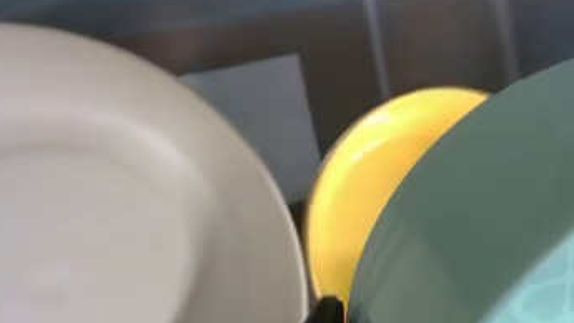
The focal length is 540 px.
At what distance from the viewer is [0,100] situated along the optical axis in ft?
0.719

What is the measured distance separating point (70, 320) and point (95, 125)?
0.280 feet

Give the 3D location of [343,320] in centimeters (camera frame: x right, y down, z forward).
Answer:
(1.0, 2.6, 9.0)

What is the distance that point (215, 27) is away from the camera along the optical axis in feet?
0.866

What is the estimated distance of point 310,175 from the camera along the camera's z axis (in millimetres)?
273

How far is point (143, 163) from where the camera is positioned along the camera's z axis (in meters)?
0.241

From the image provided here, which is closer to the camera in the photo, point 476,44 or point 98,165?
point 98,165

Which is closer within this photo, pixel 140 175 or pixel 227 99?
pixel 140 175

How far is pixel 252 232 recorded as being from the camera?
0.721 feet

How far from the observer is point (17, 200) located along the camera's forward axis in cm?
24.1

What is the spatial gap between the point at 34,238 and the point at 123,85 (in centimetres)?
8.4

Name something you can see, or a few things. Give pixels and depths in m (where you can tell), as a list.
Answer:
- yellow bowl (371, 172)
- cream plate (47, 240): 0.246 m

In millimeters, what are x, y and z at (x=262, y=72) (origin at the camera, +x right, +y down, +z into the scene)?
(-11, -44, 267)

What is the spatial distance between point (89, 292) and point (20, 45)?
4.35 inches

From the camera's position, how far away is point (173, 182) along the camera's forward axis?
242 mm

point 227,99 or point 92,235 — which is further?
point 227,99

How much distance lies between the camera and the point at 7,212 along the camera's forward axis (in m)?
0.242

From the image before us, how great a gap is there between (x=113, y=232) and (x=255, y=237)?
0.069m
